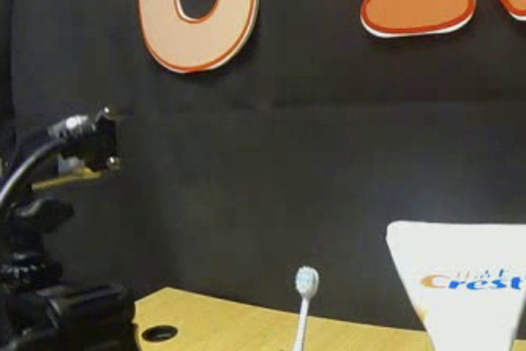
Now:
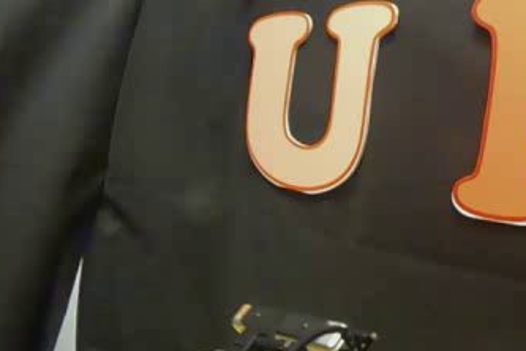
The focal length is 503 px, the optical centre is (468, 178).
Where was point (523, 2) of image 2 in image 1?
out of view
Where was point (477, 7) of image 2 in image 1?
out of view
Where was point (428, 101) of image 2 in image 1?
out of view
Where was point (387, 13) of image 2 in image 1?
out of view
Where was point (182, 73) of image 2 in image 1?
out of view
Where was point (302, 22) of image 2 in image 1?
out of view
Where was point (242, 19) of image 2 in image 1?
out of view
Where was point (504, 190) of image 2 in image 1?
out of view
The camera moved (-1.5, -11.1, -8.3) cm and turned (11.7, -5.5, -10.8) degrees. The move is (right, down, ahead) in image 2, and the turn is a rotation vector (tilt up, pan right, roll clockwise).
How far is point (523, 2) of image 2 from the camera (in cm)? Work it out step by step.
Same point in image 1: out of view, so can't triangulate
Depth ≈ 55.0 cm
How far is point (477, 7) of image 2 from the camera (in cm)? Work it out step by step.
Same point in image 1: out of view, so can't triangulate
Depth ≈ 57.6 cm
